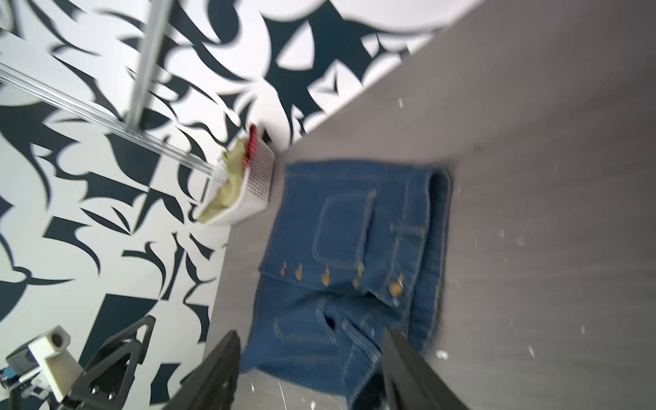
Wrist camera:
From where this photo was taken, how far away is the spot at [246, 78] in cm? The depth is 58.4 cm.
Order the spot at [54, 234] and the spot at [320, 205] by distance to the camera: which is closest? Going with the spot at [320, 205].
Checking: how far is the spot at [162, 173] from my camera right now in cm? Approximately 83.3 cm.
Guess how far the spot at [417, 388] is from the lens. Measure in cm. I'd estimate 6.3 cm.
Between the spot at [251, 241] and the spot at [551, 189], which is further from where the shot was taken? The spot at [251, 241], I'd say.
